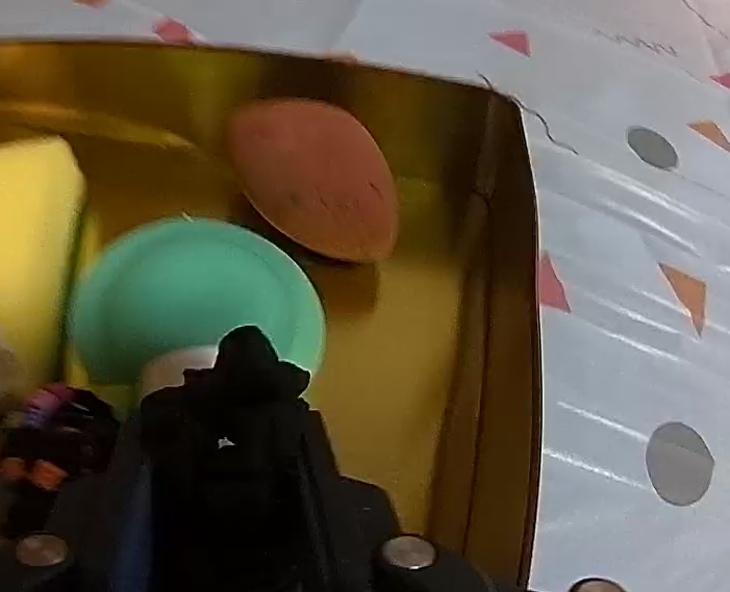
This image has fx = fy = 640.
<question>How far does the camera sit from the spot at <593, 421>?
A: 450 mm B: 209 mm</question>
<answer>B</answer>
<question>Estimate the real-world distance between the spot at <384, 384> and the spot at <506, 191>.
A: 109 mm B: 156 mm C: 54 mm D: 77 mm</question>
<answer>D</answer>
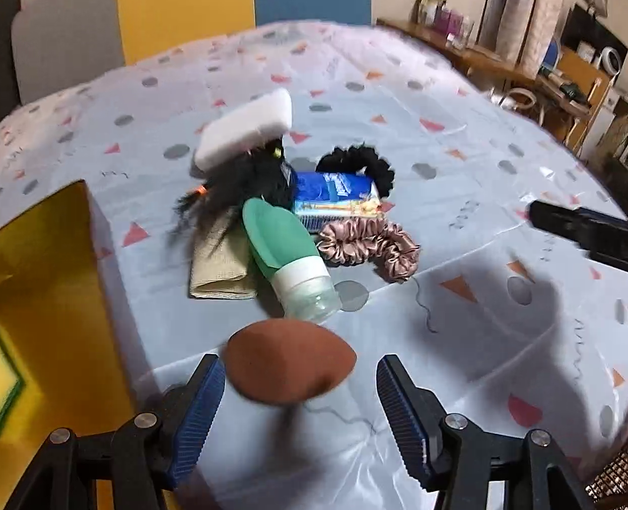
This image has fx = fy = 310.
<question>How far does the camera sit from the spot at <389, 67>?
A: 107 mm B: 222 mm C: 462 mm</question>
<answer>C</answer>
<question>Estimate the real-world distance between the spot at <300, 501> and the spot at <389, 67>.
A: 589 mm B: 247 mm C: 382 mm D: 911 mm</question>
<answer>A</answer>
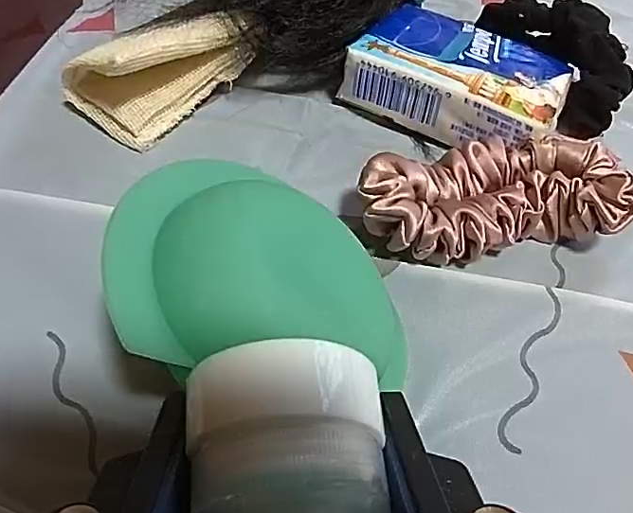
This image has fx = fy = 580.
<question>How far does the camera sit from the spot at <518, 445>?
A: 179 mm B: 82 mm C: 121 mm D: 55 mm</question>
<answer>C</answer>
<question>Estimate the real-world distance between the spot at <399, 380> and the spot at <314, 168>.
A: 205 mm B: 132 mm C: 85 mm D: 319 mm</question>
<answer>C</answer>
